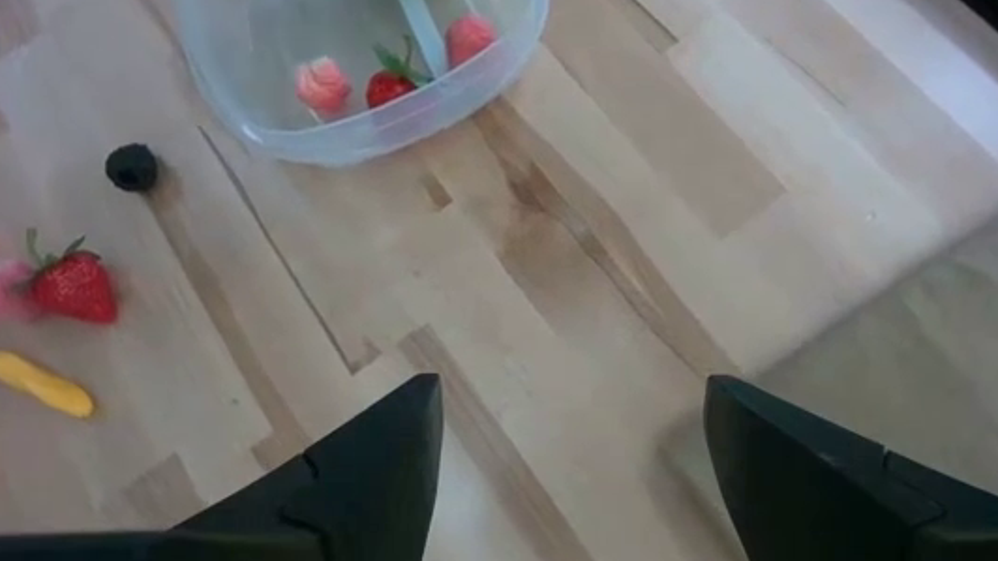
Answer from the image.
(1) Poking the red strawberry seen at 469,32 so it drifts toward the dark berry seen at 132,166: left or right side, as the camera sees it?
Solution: right
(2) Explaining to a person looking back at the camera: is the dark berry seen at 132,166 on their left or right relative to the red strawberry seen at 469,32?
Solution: right
